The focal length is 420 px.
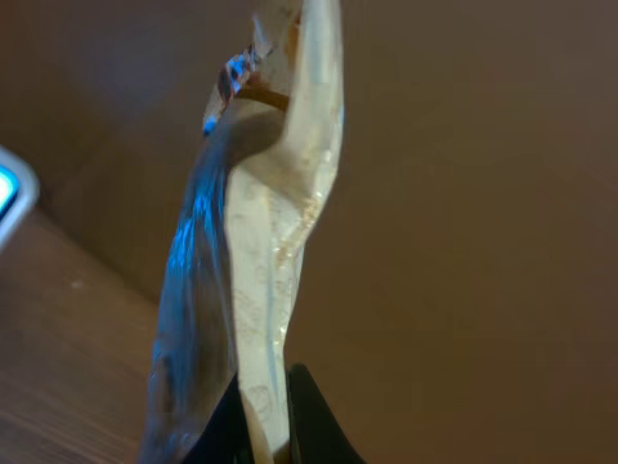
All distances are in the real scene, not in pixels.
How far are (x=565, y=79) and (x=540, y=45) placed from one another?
0.03 metres

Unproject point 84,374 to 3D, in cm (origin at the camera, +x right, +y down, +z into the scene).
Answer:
(-18.2, 11.5, 32.7)

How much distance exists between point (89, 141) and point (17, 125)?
0.07 metres

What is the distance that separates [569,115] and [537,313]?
0.635 feet

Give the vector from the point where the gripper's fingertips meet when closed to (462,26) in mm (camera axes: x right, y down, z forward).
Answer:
(97, -157, 157)

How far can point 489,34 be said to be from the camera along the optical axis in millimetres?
253

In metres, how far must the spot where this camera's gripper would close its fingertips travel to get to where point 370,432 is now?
0.52

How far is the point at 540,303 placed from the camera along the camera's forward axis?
38.4 centimetres

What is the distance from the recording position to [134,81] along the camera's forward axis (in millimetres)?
302

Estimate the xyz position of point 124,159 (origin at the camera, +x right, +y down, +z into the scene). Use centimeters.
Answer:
(-15.7, -6.2, 34.5)

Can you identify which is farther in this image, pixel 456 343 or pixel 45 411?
pixel 456 343

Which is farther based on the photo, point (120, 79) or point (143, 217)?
point (143, 217)

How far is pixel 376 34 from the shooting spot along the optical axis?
0.26 m

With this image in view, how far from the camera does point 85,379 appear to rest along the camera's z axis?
326 millimetres

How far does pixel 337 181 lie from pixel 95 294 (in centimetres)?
23.8

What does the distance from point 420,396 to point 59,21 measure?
50.2cm

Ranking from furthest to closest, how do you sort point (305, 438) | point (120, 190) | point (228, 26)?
point (120, 190), point (228, 26), point (305, 438)

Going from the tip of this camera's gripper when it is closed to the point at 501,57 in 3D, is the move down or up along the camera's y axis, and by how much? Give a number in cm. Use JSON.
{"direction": "up", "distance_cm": 14.1}

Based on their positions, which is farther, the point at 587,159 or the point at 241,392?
the point at 587,159

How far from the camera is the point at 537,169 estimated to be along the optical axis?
30.3 cm

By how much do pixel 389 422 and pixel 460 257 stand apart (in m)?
0.28

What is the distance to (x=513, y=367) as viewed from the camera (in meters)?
0.45

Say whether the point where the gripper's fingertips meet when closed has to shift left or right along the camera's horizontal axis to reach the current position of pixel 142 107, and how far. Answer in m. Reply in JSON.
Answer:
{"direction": "left", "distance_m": 0.123}

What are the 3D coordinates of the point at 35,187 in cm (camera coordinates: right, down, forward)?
(-18.6, -3.0, 27.2)

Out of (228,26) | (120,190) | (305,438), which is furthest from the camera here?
(120,190)

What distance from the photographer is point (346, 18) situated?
25.4cm

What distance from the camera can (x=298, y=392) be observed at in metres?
0.07
